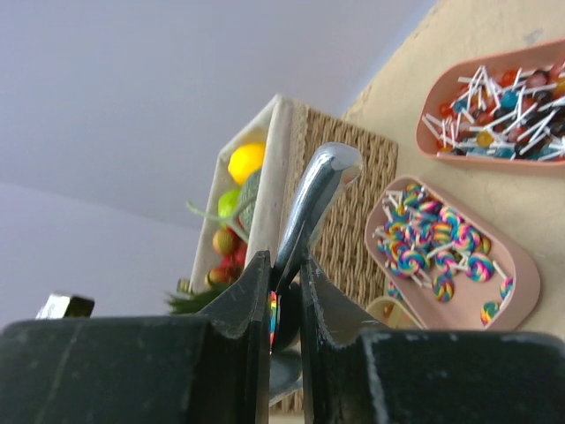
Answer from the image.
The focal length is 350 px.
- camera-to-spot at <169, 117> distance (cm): 64.7
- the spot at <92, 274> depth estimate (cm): 78.0
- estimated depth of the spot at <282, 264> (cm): 12.4
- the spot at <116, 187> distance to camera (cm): 81.2
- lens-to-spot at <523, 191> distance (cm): 30.5
